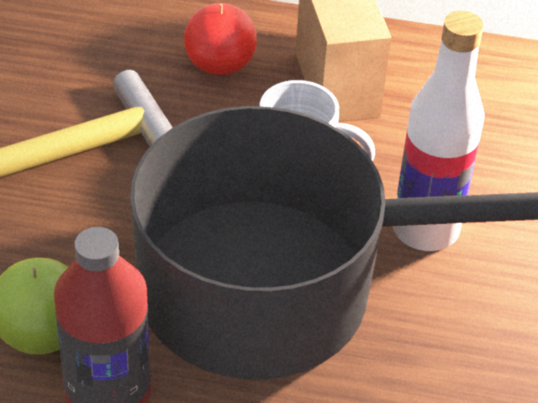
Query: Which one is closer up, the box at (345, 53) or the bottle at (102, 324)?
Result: the bottle
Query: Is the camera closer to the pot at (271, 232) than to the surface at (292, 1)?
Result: yes
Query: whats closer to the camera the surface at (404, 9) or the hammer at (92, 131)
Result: the hammer at (92, 131)
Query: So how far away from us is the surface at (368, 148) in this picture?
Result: 1.20 metres
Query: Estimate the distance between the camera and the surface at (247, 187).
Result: 1.20 metres
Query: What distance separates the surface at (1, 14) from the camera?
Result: 1.38 metres
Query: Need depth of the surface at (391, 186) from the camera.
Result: 1.24 metres
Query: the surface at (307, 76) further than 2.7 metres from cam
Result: no
